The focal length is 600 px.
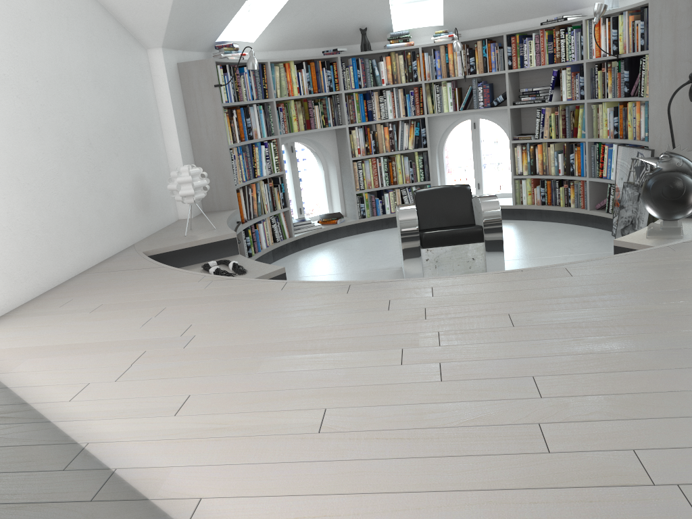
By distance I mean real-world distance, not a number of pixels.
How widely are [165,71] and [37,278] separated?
7.80 ft

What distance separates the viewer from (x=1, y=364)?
7.96ft

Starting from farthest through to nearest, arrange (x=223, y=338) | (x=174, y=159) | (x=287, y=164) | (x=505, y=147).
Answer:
(x=505, y=147), (x=287, y=164), (x=174, y=159), (x=223, y=338)

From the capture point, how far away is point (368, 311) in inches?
99.3

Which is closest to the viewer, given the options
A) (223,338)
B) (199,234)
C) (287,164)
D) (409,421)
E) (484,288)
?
(409,421)

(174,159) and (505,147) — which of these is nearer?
(174,159)

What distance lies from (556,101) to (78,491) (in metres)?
5.90

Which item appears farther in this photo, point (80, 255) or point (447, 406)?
point (80, 255)

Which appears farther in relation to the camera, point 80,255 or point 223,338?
point 80,255

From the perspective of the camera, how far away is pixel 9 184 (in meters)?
3.25

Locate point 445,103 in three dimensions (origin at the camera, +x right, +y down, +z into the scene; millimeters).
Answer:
(1145, -1590, 6878)

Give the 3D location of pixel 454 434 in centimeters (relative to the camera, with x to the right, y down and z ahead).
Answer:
(28, 50, 155)

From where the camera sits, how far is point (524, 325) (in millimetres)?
2186

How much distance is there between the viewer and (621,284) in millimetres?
2477

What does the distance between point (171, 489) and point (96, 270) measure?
8.76 ft

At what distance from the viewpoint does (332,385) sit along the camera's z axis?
190cm

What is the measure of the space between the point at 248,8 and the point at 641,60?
3.75 metres

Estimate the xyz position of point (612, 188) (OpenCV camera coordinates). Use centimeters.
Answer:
(257, -51, 577)

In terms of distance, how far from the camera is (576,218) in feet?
20.6

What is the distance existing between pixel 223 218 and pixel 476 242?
2.15 metres

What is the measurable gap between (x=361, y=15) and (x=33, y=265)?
4.55 metres

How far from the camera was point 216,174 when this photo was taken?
554 centimetres

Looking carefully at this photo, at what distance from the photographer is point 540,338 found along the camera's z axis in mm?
2057
